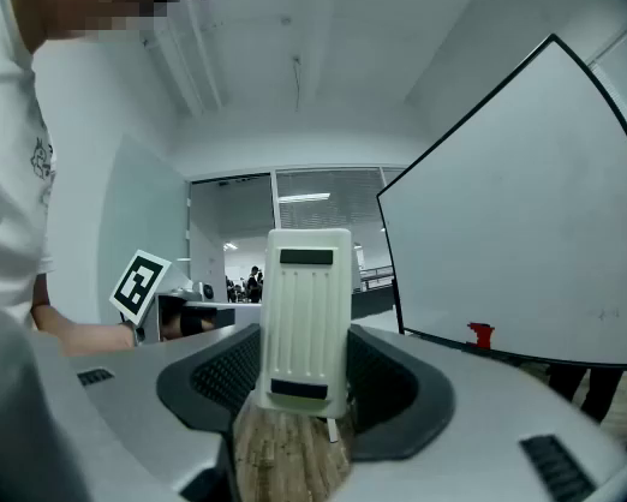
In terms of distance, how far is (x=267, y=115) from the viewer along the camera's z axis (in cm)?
179.8

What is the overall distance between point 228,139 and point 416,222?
201.0cm

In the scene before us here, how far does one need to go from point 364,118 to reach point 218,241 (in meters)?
2.938

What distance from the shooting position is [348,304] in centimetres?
10.1

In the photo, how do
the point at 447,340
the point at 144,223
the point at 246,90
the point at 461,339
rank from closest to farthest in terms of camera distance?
the point at 461,339
the point at 447,340
the point at 144,223
the point at 246,90

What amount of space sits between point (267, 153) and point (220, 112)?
907 millimetres

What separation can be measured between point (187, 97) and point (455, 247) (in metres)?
2.672

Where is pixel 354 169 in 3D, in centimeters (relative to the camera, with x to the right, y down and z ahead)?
(47.1, -90.9, 190.2)

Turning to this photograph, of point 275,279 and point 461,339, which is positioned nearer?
point 275,279

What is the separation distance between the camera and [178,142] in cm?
158.6

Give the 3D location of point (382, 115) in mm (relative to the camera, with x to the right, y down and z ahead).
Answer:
(974, -1866, 2063)

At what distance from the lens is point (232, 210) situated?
3319 millimetres

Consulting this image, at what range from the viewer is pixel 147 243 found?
3.229 ft

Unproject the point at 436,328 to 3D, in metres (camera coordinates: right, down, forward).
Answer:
(0.607, 0.389, 0.770)

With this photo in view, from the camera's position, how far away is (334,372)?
87 millimetres

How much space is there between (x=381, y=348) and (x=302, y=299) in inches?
1.91

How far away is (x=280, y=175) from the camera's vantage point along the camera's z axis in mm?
1754

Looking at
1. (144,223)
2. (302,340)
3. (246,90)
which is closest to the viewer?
(302,340)

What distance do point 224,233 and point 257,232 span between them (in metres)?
0.654

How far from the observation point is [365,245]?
5.916 ft

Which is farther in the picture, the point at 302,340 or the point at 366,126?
the point at 366,126

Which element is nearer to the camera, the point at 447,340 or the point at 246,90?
the point at 447,340

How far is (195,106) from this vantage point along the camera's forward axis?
4.916ft
